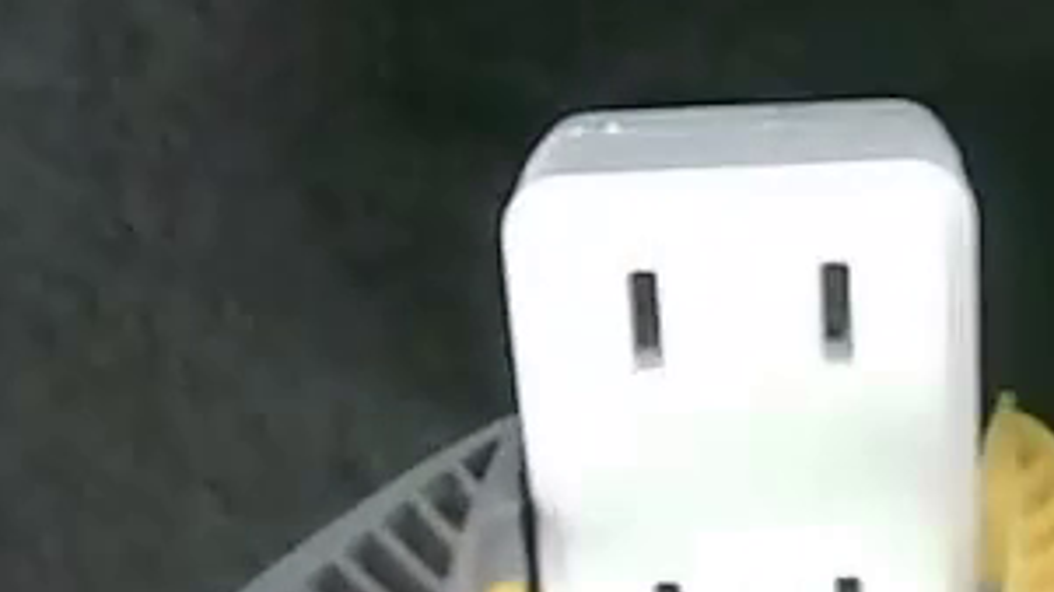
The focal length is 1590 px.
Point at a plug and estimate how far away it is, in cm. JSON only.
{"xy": [737, 278], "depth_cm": 9.8}
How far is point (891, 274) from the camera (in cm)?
9.7
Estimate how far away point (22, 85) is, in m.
0.123
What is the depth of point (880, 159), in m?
0.095
